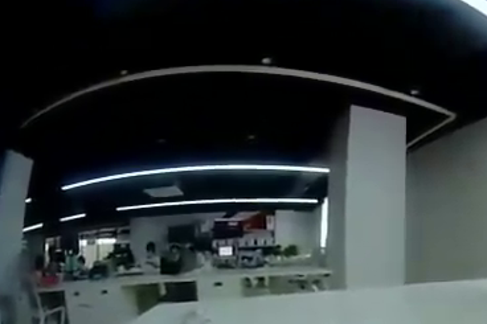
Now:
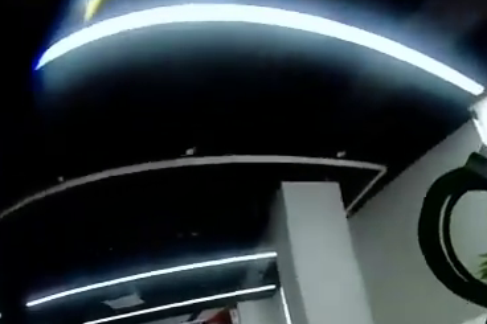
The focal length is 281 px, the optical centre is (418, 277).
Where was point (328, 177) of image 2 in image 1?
[398, 111]
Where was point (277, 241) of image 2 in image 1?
[333, 158]
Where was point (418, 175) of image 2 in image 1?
[485, 131]
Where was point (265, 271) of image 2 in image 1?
[311, 185]
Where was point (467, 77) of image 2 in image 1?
out of view
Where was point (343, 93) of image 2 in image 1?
[430, 36]
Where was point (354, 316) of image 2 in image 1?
[388, 246]
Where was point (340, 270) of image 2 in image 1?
[387, 200]
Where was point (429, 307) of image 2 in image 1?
[461, 257]
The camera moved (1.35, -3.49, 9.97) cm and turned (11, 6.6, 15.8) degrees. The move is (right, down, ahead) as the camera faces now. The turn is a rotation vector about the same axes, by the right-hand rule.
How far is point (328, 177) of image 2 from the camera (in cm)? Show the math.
Same point in image 1: (398, 111)
Lens distortion: too large to triangulate
Depth by eye ≈ 327.8 cm
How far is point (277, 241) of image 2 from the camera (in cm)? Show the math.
Same point in image 1: (333, 158)
Lens distortion: too large to triangulate
Depth by eye ≈ 321.8 cm
